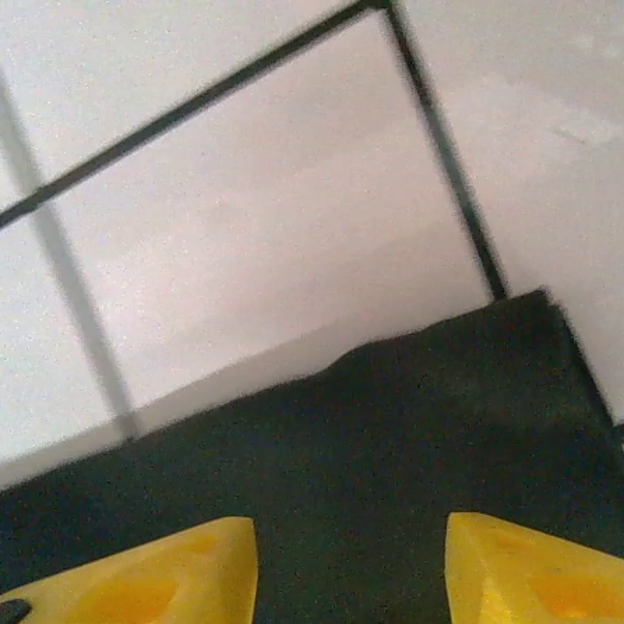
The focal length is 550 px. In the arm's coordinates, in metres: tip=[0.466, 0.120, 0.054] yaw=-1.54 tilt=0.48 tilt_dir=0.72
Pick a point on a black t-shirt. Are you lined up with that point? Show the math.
Black t-shirt: at (425, 433)
Spot straight below the gripper: (398, 476)
Error right in the picture ~ 0.005 m
Error up in the picture ~ 0.011 m
Picture right, in the arm's axes = (cos(yaw), sin(yaw)) = (cos(-1.54), sin(-1.54)) = (0.031, -1.000)
Picture up, in the arm's axes = (-sin(yaw), cos(yaw)) = (1.000, 0.031)
Move = error right * picture right + error up * picture up = 0.005 * (0.031, -1.000) + 0.011 * (1.000, 0.031) = (0.011, -0.005) m
Target = tip + move = (0.466, 0.120) + (0.011, -0.005) = (0.477, 0.115) m
Distance to move = sqrt(0.011**2 + (-0.005)**2) = 0.012 m
Lined up (within 0.02 m)? 0.012 < 0.02, so yes
